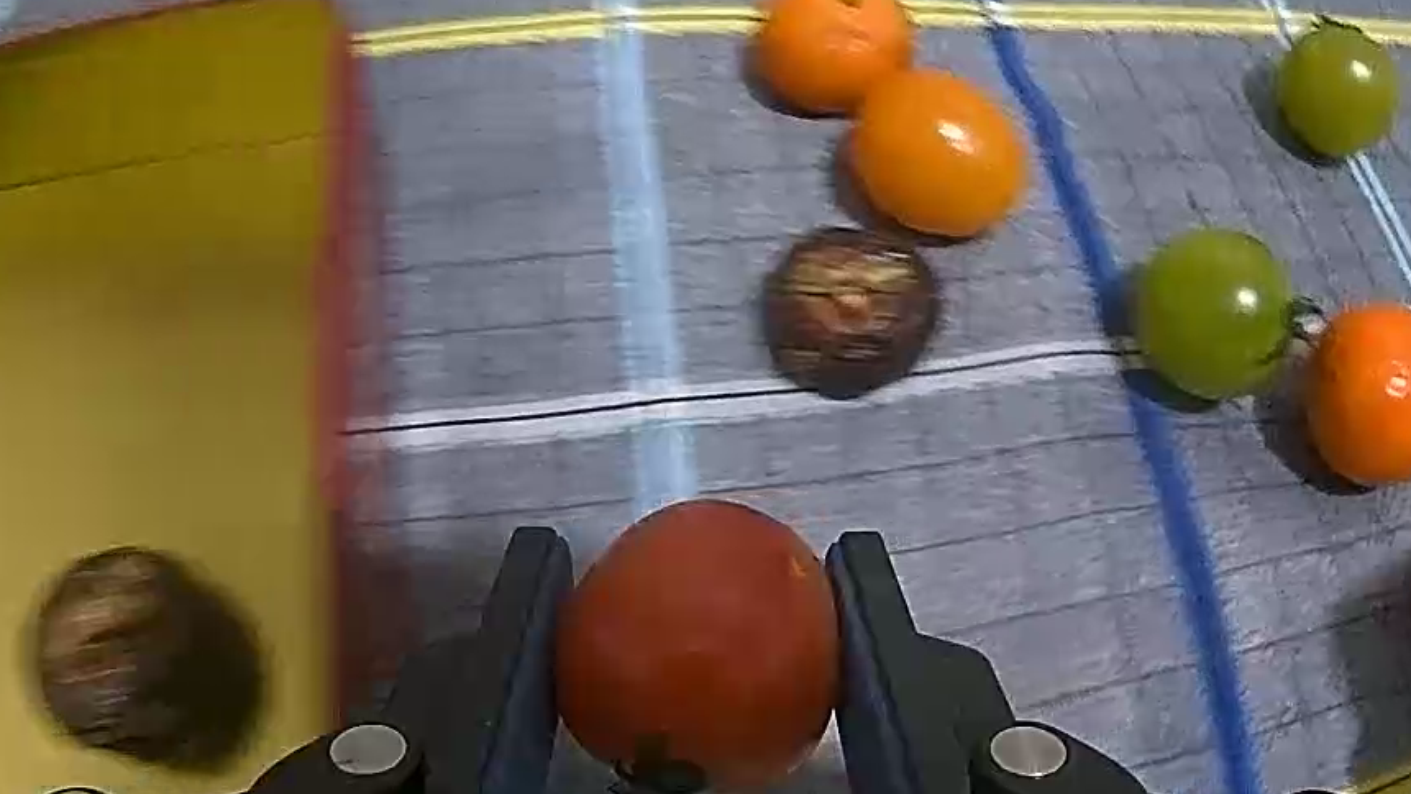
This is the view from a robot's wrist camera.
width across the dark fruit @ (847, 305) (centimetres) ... 3.4
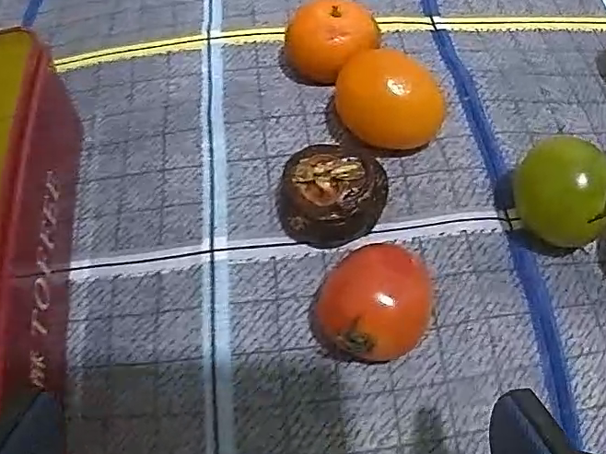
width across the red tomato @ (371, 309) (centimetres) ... 3.1
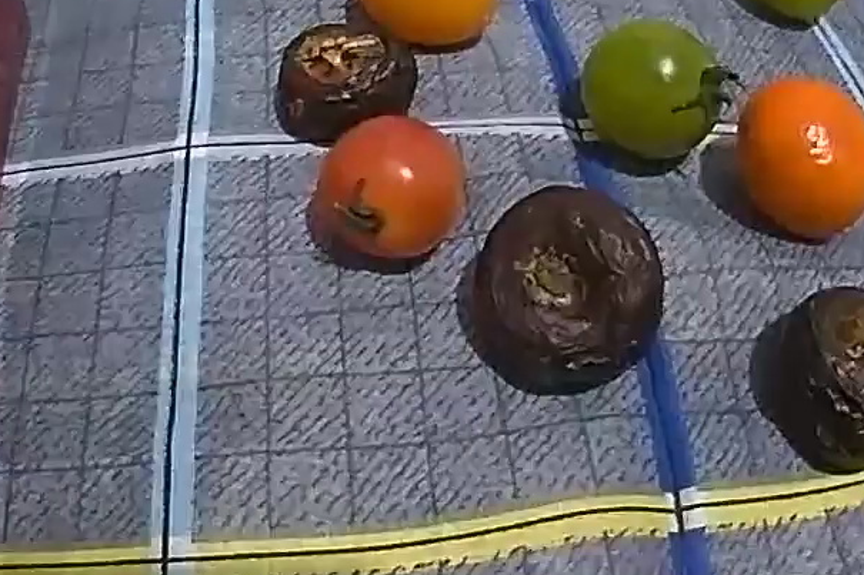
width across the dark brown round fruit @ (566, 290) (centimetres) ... 4.1
